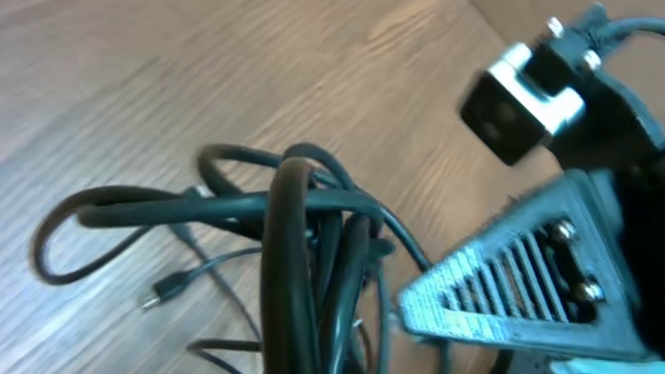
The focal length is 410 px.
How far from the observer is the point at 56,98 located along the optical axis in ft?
1.124

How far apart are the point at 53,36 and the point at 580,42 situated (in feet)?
1.315

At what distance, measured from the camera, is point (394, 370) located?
0.399m

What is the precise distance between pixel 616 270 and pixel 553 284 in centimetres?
2.0

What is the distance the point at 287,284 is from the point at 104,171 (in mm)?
330

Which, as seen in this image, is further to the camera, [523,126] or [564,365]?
[564,365]

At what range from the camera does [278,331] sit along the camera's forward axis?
0.065 meters

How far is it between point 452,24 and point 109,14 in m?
0.485

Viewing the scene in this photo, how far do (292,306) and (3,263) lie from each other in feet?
1.051

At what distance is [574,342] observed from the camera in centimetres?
13.1

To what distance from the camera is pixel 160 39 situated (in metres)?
0.407

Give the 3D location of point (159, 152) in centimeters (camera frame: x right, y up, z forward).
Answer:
(-15.6, 3.1, 36.8)

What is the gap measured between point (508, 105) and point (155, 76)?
0.331m

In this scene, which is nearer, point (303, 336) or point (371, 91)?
point (303, 336)

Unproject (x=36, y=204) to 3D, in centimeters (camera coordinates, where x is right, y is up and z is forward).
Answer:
(-22.7, -1.4, 30.9)

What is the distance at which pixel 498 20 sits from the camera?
0.695 m

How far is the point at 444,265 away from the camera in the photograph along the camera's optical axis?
142mm

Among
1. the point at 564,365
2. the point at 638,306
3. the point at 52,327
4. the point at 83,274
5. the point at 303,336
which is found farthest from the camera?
the point at 564,365

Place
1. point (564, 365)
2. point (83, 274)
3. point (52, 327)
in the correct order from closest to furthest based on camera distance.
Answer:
point (52, 327) → point (83, 274) → point (564, 365)

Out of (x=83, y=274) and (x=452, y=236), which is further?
(x=452, y=236)

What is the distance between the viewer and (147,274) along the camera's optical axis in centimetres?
32.8

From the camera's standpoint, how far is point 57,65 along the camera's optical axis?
35.2 centimetres

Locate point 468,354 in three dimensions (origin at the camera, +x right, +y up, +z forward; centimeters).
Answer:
(15.0, -18.4, 44.8)
